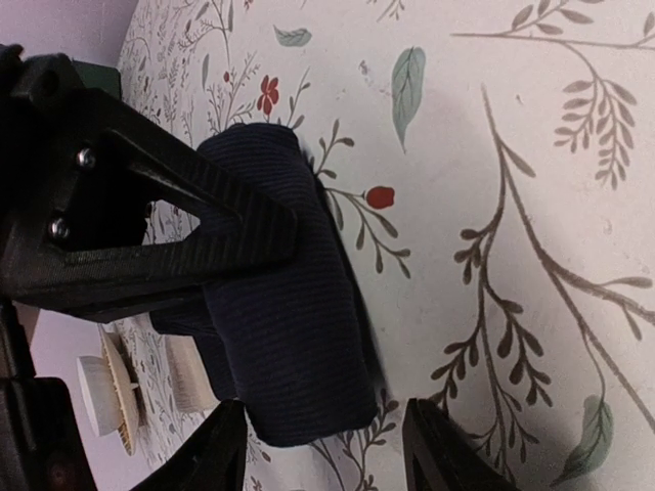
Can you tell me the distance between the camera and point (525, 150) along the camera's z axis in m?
0.071

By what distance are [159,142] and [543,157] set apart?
10.1cm

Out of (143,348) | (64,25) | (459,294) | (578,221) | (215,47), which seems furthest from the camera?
(64,25)

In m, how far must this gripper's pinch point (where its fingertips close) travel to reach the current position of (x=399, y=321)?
0.036

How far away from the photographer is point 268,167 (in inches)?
4.24

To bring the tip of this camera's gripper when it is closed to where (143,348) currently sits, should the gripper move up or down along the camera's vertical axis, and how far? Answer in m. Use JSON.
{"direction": "down", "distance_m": 0.066}

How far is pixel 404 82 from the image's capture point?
3.71 inches

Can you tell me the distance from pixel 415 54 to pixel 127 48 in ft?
1.724

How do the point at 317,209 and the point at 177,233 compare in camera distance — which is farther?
the point at 177,233

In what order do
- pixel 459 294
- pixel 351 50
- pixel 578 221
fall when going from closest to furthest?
pixel 578 221 → pixel 459 294 → pixel 351 50

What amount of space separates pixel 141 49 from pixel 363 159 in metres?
0.389

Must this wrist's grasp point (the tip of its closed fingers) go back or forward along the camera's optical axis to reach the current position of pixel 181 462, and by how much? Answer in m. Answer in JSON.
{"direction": "back", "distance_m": 0.035}

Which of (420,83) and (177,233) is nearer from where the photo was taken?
(420,83)

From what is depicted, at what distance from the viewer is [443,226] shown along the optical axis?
0.088m

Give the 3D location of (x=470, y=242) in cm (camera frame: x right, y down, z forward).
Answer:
(3.7, 0.1, 8.3)

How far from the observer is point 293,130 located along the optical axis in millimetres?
132

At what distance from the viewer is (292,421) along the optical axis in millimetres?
87

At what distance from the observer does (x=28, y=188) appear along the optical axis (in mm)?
73

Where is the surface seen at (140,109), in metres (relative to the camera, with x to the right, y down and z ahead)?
(-0.194, -0.138, 0.317)

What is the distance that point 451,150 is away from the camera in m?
0.085

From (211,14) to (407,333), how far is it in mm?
227

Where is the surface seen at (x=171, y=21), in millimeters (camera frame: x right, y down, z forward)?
(-142, -203, 259)

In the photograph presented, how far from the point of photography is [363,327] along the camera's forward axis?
11.0 cm

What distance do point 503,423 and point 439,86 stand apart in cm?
9.3

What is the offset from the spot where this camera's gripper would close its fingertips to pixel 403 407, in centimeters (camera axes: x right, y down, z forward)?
(2.4, 0.0, 0.5)

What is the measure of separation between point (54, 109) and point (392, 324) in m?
0.119

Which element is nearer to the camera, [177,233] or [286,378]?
[286,378]
